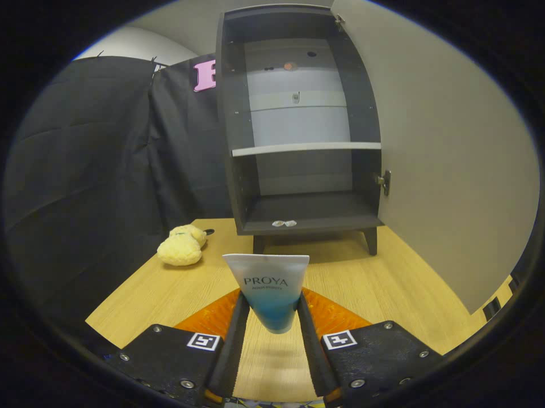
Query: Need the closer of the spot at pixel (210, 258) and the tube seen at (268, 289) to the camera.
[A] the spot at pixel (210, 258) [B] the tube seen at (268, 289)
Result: B
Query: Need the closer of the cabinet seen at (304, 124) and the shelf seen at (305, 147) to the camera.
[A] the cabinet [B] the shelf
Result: B
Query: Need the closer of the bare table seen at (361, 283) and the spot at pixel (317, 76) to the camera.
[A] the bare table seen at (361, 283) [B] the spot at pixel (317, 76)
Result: A
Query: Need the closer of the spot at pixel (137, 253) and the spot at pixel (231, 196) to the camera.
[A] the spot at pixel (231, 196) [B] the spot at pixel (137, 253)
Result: A
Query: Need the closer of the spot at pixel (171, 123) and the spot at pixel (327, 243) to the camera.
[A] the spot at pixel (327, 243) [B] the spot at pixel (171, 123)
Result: A
